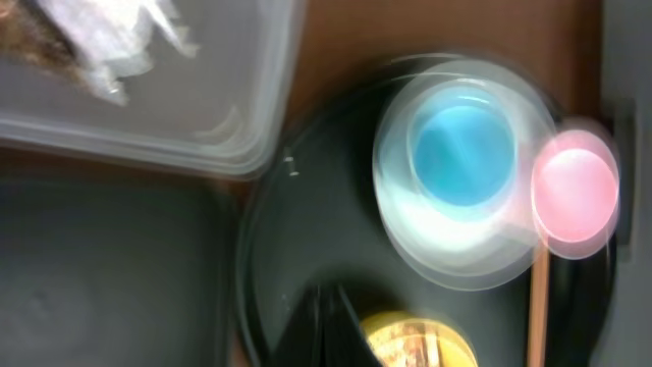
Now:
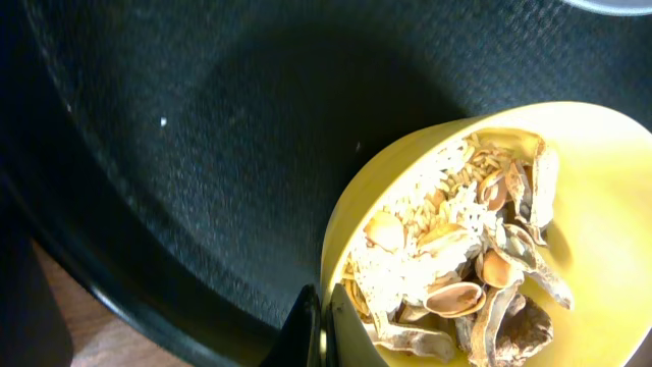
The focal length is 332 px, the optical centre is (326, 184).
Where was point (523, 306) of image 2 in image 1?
out of view
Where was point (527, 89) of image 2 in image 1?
[434, 302]
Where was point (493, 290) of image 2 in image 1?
out of view
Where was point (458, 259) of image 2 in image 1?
out of view
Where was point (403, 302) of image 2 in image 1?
out of view
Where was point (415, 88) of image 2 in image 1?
[382, 297]
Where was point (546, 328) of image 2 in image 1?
out of view
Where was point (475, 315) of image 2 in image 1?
out of view
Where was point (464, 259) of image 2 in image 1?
out of view
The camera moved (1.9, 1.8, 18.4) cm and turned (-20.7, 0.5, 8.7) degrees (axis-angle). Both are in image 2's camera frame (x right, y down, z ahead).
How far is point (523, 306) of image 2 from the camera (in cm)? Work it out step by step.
Match in image 1: out of view, so can't triangulate
Estimated depth ≈ 13.1 cm
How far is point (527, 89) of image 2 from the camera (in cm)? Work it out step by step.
Match in image 1: (434, 302)
Lens distortion: small
Without the rotation = (434, 302) rotated by (20.7, -0.5, -8.7) degrees = (432, 161)
Parallax in x = 432 − 527 = -95 px
Pixels from centre = 432 − 326 = 106 px
Depth = (focal length × move right − pixels from centre × move ahead) / parallax = (332 × 1.9 − 106 × 18.4) / (-95) = (630.8 − 1950.4) / (-95) = -1319.6 / (-95) = 13.9 cm
